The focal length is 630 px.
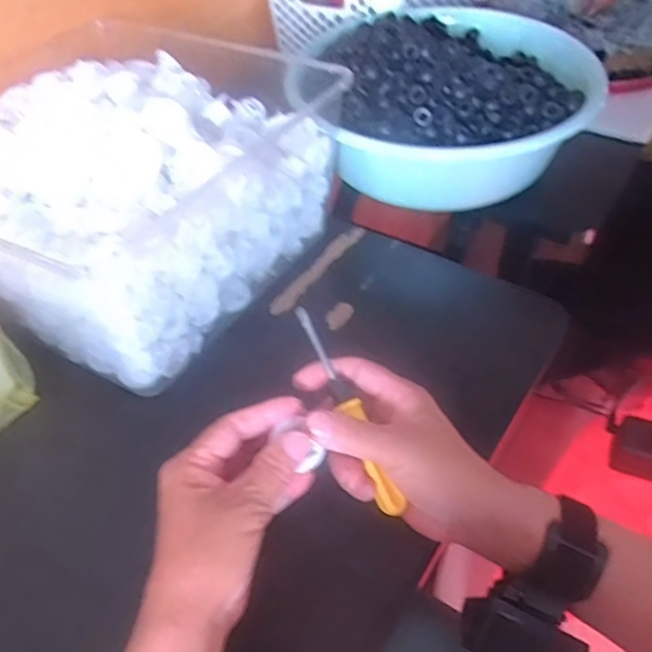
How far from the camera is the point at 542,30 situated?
0.68 metres

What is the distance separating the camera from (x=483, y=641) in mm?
349

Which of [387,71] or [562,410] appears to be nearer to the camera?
[387,71]

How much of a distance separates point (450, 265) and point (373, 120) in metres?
0.15

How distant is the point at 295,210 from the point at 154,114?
134mm

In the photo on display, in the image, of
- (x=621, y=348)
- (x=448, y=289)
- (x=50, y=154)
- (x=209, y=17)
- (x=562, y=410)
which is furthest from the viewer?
(x=562, y=410)

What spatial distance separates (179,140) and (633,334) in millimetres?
668

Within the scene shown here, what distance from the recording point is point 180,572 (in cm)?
30.1

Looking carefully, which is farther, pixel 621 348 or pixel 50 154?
pixel 621 348

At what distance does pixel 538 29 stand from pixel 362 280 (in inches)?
13.53

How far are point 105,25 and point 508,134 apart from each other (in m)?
0.41

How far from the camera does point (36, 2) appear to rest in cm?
59.3

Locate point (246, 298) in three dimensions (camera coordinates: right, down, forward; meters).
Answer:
(-0.067, -0.022, 0.536)

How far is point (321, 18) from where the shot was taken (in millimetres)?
783

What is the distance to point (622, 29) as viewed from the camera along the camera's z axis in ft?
2.81

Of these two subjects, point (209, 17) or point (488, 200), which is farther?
point (209, 17)

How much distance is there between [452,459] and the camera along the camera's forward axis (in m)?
0.35

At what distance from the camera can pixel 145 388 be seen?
0.47 m

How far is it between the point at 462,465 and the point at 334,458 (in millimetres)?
75

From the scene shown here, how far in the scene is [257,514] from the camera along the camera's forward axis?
32.7 cm

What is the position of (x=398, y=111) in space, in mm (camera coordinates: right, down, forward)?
(66, -192, 583)

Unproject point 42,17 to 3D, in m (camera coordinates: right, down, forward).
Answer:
(-0.261, -0.282, 0.606)

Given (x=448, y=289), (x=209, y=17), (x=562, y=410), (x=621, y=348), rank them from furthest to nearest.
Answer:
(x=562, y=410)
(x=621, y=348)
(x=209, y=17)
(x=448, y=289)
